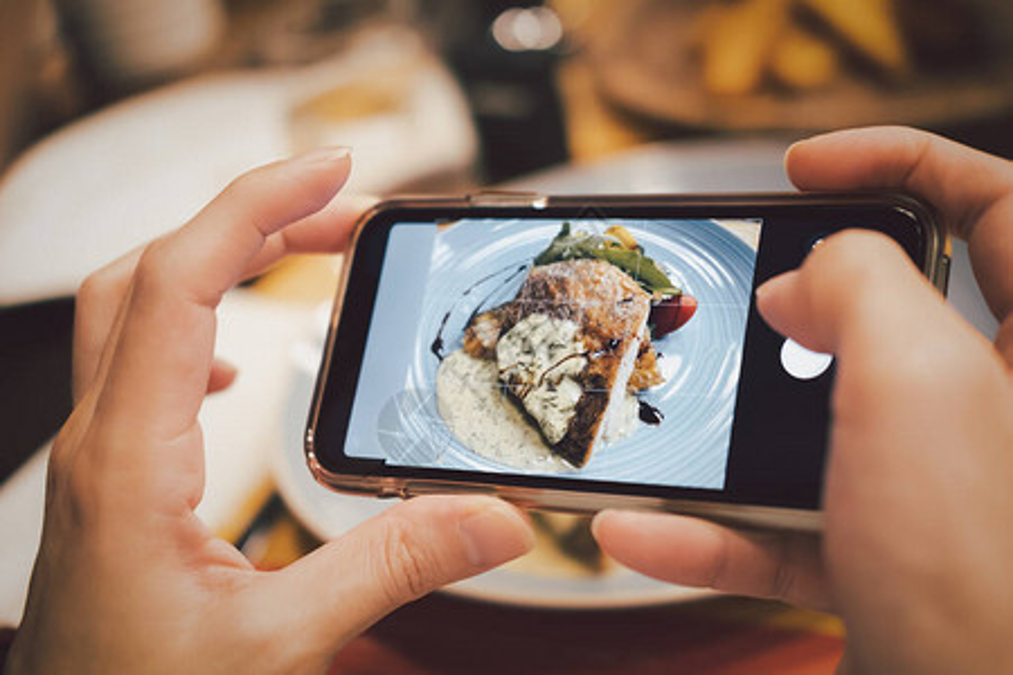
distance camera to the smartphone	8 inches
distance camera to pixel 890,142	8 inches
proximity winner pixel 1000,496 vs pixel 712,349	pixel 1000,496
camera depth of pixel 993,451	6 inches
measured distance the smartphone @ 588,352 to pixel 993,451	3 inches
